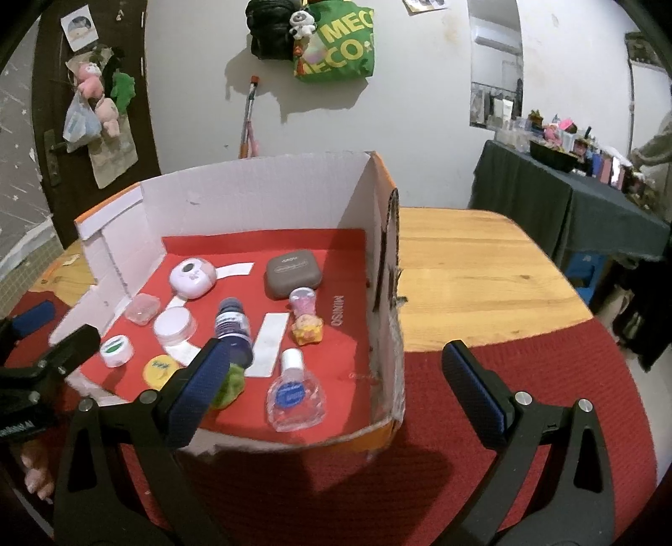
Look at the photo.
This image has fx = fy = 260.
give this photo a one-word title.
trinkets

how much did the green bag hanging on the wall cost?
i can't tell its price from the photo.

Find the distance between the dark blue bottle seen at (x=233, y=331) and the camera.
16.1cm

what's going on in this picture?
an open cardboard box lined with red holds small bottles, containers and other little items on a wooden table, with black gripper jaws in front of it.

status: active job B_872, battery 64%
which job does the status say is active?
the active job is B_872.

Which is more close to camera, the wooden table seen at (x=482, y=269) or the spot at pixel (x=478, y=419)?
the spot at pixel (x=478, y=419)

